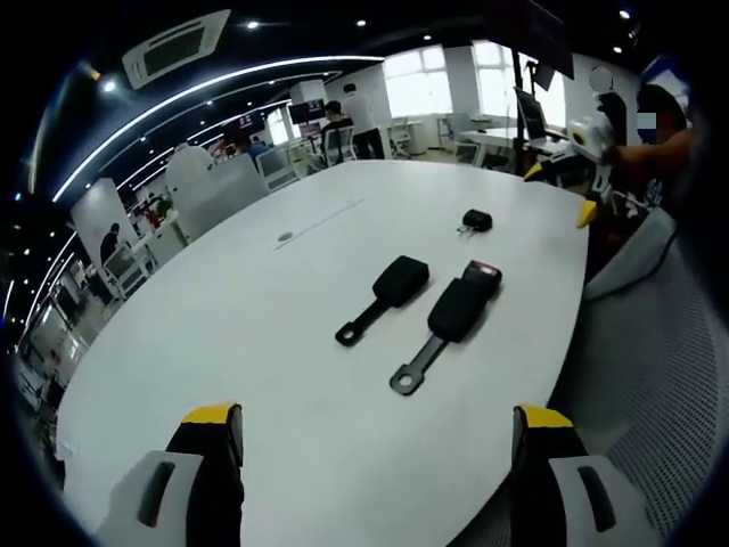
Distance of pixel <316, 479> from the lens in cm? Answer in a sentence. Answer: The distance between the lens and pixel <316, 479> is 17.2 cm.
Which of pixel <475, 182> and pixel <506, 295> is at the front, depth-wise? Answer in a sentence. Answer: Between pixel <475, 182> and pixel <506, 295>, the one closer to the camera is pixel <506, 295>.
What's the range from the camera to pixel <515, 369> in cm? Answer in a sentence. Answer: Pixel <515, 369> is at a depth of 21.6 cm.
